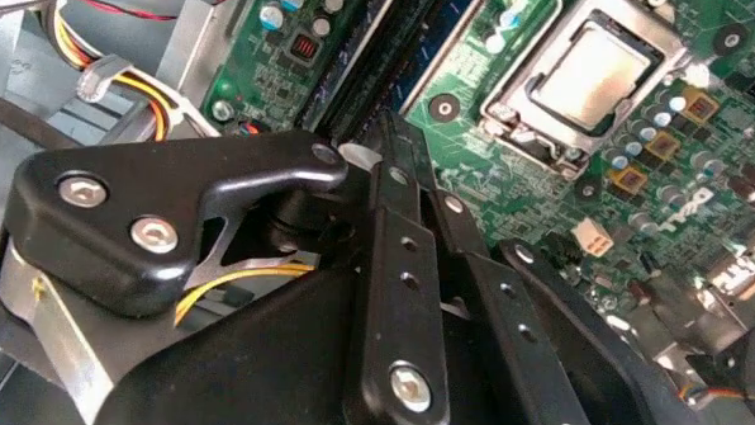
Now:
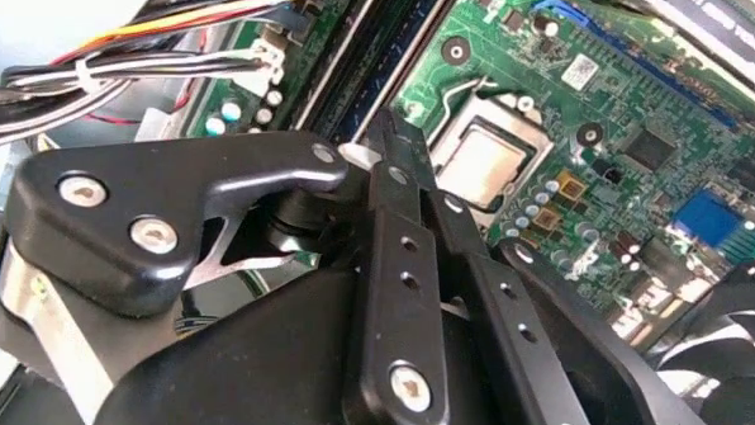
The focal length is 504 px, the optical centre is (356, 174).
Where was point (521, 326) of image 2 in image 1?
on the gripper
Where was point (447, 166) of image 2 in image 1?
[551, 76]
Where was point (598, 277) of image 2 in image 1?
[709, 219]
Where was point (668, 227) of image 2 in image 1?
out of view
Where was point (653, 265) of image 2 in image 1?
out of view
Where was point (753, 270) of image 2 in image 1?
out of view
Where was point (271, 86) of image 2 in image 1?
out of view
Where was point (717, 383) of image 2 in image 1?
out of view
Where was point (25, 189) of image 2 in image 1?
on the gripper
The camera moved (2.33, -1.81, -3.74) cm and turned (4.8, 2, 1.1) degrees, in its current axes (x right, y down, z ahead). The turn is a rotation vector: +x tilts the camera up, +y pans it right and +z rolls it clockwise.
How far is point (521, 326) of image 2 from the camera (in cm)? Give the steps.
Same point in image 1: it moves with the camera, so can't triangulate
Depth ≈ 8.7 cm
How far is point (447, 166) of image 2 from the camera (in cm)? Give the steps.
Same point in image 1: (551, 76)
Lens distortion: small
With the camera's turn undone = (551, 76) rotated by (-4.8, -2, -1.1) degrees = (527, 117)
Shift in x = 527 − 447 = 80 px
Pixels from centre = 527 − 356 = 171 px
Depth = (focal length × move right − pixels from centre × move ahead) / shift = (504 × 2.33 − 171 × (-3.74)) / 80 = (1174.32 − (-639.54)) / 80 = 1813.86 / 80 = 22.7 cm
